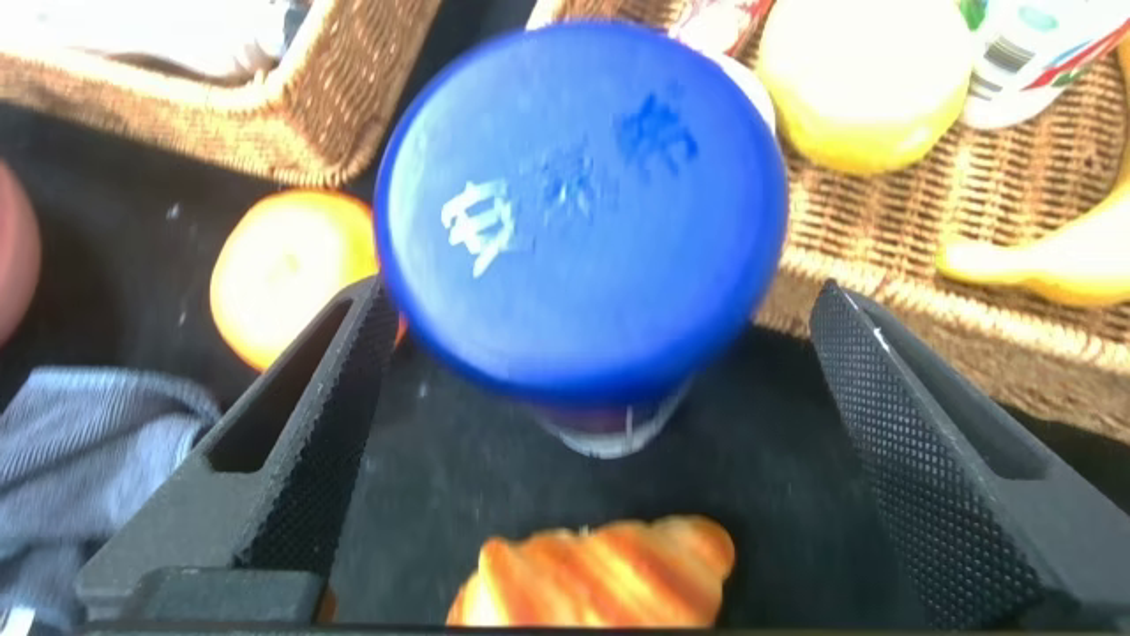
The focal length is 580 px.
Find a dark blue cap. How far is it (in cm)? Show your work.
Location: (583, 202)
Opposite edges: (471, 378), (687, 48)
Size in the image = √((687 - 471)² + (378 - 48)²) = 394 px
Real size ≈ 6.3 cm
Distance = focal length · real size / size in the image = 580 · 6.3 / 394 = 9.3 cm
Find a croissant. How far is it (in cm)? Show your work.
Location: (601, 575)
Opposite edges: (474, 572), (731, 572)
Size in the image = 731 - 474 = 257 px
Real size ≈ 9.1 cm
Distance = focal length · real size / size in the image = 580 · 9.1 / 257 = 20.5 cm
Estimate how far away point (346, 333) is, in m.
0.104
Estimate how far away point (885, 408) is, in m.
0.097
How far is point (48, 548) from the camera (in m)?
0.200
